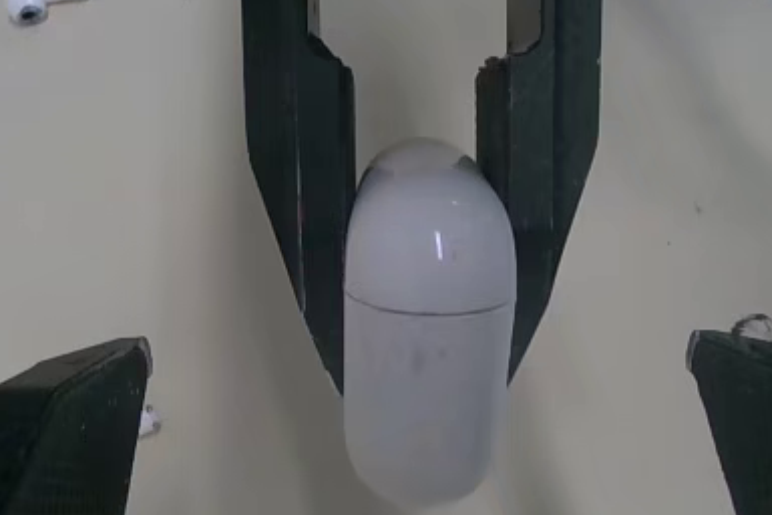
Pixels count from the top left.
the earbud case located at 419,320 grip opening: 21 millimeters.
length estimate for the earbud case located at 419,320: 51 millimeters.
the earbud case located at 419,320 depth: 92 millimeters.
